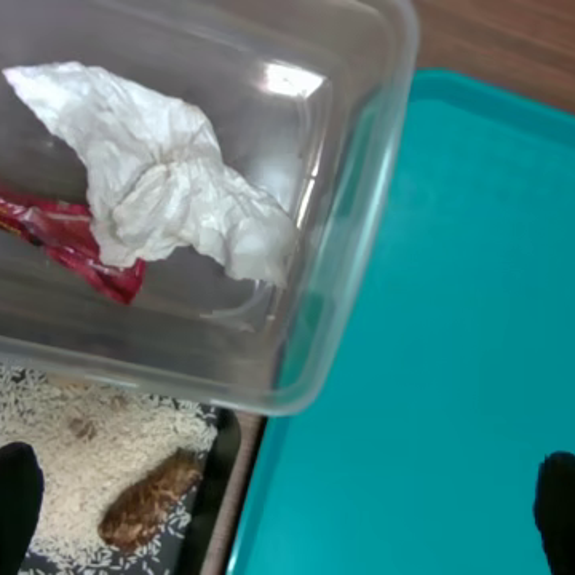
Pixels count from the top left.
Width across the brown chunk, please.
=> Approximately 2.7 cm.
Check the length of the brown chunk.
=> Approximately 7.3 cm.
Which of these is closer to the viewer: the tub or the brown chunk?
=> The tub.
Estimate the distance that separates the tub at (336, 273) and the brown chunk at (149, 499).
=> Approximately 18.3 cm.
